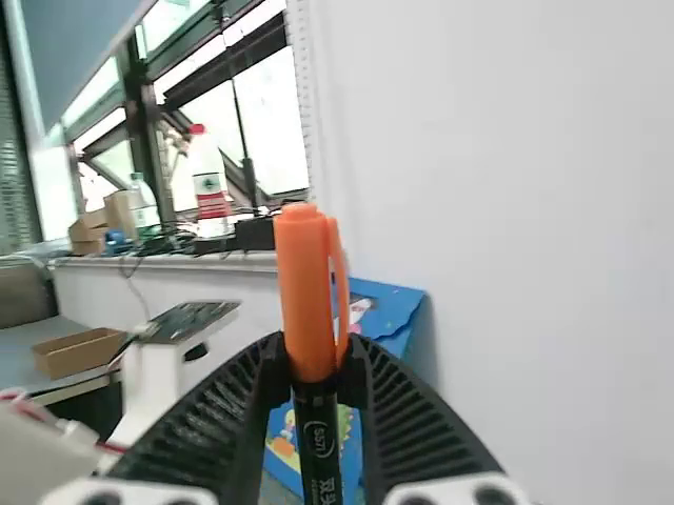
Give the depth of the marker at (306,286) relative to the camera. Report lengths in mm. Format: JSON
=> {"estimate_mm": 118}
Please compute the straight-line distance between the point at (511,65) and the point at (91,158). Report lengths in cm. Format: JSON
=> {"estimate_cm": 221}
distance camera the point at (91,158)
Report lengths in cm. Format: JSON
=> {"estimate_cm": 219}
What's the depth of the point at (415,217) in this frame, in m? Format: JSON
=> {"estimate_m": 0.56}
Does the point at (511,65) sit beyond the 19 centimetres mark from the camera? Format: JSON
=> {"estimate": true}
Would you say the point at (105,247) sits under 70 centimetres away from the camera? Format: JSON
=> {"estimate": false}
